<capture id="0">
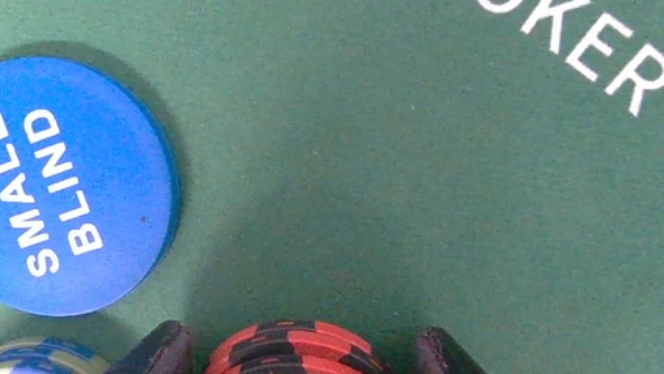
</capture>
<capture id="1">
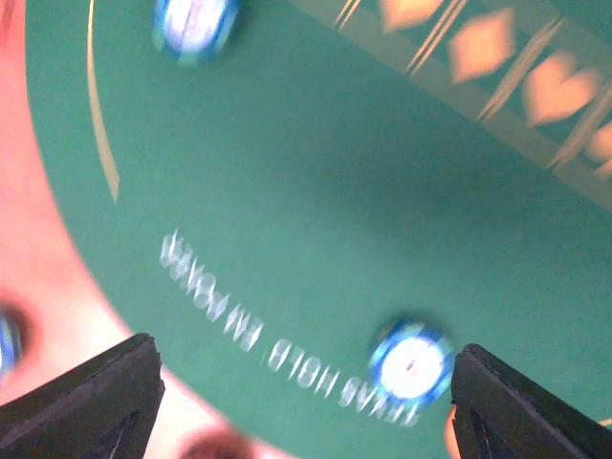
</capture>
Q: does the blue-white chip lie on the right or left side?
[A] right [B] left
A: A
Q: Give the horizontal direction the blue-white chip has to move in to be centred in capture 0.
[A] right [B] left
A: A
